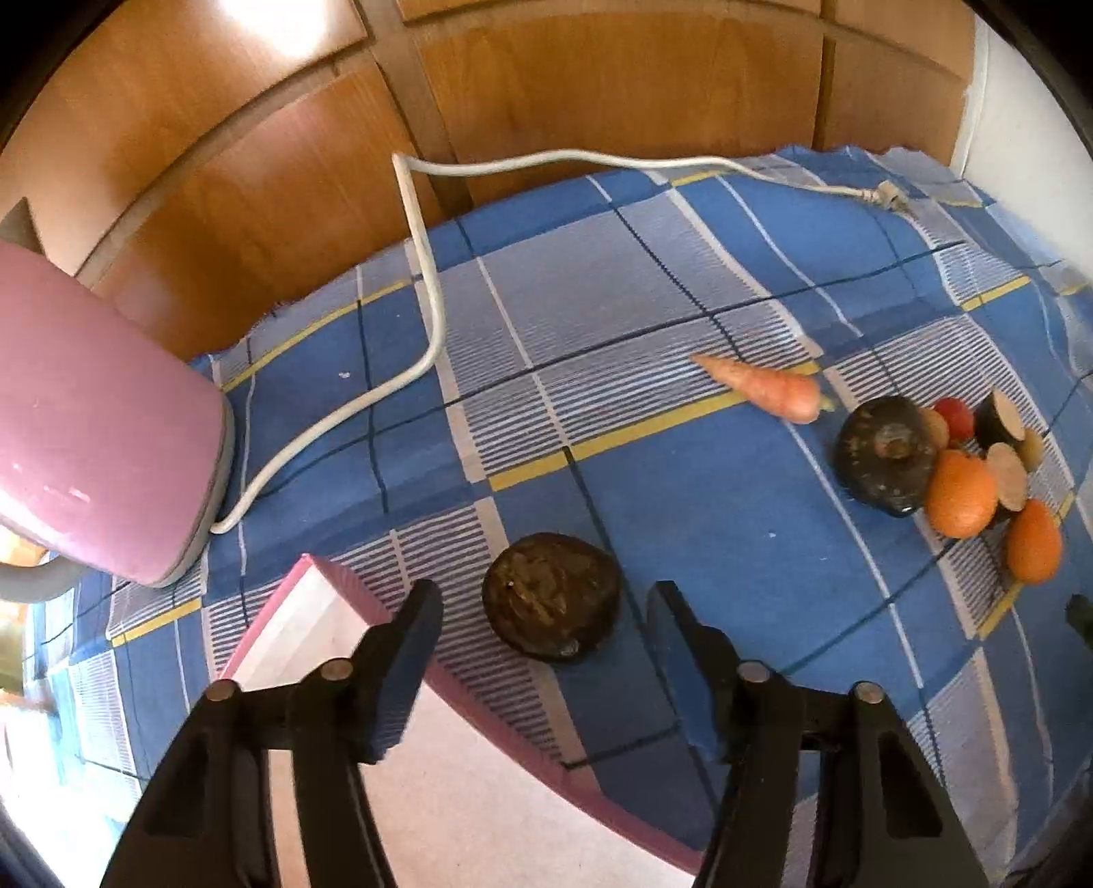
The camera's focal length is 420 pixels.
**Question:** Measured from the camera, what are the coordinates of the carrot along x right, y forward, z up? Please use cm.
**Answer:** (9.1, 15.3, 3.5)

